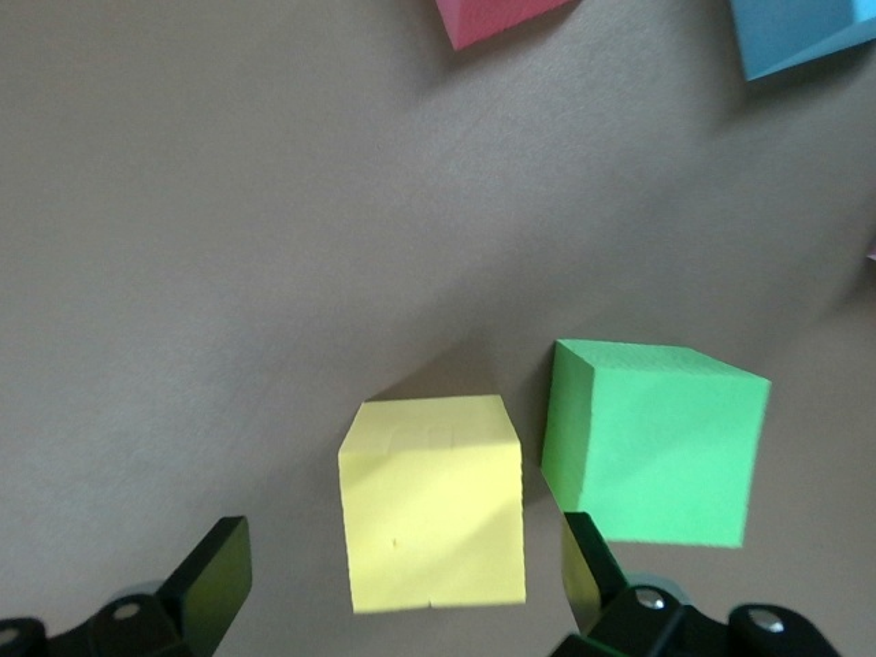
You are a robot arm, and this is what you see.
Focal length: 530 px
> Is pulling the yellow block at (433,503) to the left in the photo a way to move it away from the neighbour?
Yes
> If the neighbour and the yellow block at (433,503) traded places in a tray, with the neighbour moving to where the yellow block at (433,503) is, which way in the image would the neighbour move, left or right?
Left
